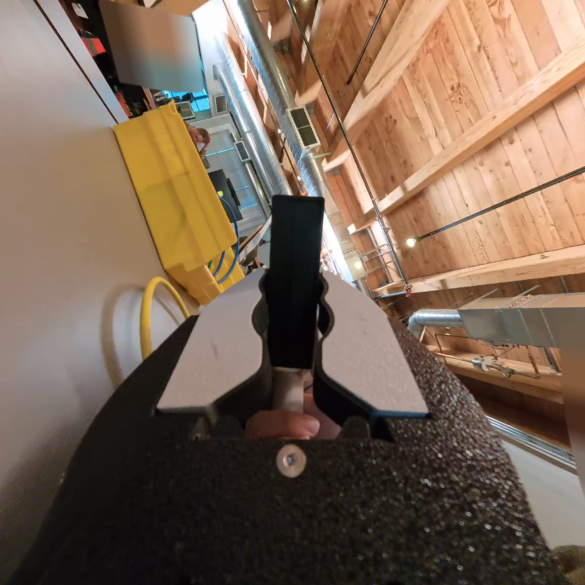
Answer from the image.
how much farther the point at 333,187 is than the point at 370,304: 15.2 ft
the point at 367,66 z-depth: 10.5 ft
deeper object, the point at 206,297 vs the point at 519,227: the point at 519,227
depth at the point at 472,307: 7.4 ft
measured depth of the point at 385,72: 8.8 ft
